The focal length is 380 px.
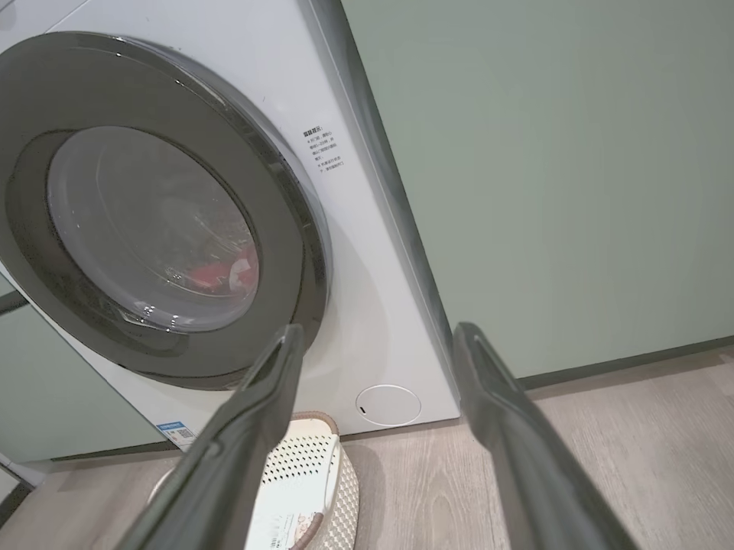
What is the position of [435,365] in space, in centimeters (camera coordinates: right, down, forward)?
(11.1, 14.8, 59.5)

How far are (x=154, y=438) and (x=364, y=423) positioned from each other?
0.503m

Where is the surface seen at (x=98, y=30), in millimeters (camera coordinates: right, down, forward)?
(-283, -257, 410)

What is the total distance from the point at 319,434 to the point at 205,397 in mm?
238

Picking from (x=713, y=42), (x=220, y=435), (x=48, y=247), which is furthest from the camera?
(x=48, y=247)

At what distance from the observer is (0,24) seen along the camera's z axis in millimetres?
422

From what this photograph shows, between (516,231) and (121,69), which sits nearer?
(121,69)

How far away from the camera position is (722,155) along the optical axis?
1.353 ft

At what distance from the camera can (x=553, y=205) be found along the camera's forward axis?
0.460 metres

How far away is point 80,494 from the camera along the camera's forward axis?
934 mm

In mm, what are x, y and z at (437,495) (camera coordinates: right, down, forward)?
(115, 360, 577)

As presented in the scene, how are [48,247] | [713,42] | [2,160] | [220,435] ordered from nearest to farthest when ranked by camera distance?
[220,435] < [713,42] < [2,160] < [48,247]

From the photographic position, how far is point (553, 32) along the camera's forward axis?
0.377 metres

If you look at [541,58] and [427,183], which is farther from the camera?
[427,183]

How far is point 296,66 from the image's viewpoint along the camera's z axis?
15.95 inches

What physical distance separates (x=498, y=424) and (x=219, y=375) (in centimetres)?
61.0

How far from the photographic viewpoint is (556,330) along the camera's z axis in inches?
21.71

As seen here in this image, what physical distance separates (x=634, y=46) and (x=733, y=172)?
0.197m

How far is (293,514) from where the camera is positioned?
636mm

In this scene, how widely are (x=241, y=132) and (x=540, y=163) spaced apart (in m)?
0.332

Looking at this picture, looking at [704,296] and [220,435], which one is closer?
[220,435]

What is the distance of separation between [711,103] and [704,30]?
0.074 metres

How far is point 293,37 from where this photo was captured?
0.392 meters
